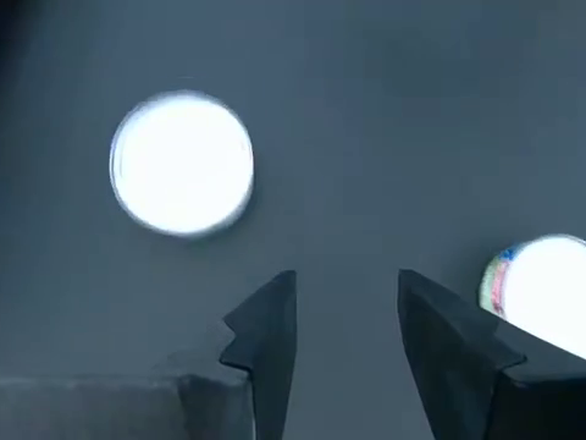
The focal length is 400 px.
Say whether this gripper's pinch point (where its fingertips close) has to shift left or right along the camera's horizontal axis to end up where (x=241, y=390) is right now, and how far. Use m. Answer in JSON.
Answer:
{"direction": "left", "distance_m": 0.022}

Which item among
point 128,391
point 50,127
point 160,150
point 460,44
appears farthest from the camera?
point 460,44

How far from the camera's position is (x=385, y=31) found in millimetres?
305

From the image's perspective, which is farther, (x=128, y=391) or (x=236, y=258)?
(x=236, y=258)

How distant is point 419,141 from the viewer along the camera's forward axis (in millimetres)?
289

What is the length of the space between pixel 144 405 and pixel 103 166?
265 millimetres

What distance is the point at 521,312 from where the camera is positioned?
0.236 meters

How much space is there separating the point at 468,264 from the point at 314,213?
0.114 m

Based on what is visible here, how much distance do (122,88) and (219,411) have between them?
0.921 feet

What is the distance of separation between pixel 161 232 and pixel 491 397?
234mm

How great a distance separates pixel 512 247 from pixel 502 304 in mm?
46

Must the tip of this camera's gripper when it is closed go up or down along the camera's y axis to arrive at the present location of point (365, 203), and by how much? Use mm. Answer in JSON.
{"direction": "up", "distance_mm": 32}

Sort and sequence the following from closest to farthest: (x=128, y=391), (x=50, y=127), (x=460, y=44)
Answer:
(x=128, y=391), (x=50, y=127), (x=460, y=44)

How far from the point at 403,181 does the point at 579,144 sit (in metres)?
0.148

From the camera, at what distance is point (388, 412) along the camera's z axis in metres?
0.251

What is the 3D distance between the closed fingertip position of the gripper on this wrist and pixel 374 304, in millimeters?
164

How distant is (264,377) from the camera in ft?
0.233

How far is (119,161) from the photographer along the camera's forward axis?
0.769ft

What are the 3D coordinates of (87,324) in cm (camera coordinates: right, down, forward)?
(-12.8, 6.5, 24.9)

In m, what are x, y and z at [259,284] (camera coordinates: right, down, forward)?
(-0.022, 0.042, 0.261)

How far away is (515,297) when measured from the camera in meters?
0.238

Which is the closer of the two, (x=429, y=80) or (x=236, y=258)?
(x=236, y=258)

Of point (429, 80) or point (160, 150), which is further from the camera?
point (429, 80)

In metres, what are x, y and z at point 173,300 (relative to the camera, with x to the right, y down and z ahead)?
(-0.076, 0.051, 0.255)

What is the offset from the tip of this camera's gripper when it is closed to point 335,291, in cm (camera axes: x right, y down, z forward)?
(1.4, 2.8, 15.5)

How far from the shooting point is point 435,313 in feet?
0.249

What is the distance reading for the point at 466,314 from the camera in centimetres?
7.5
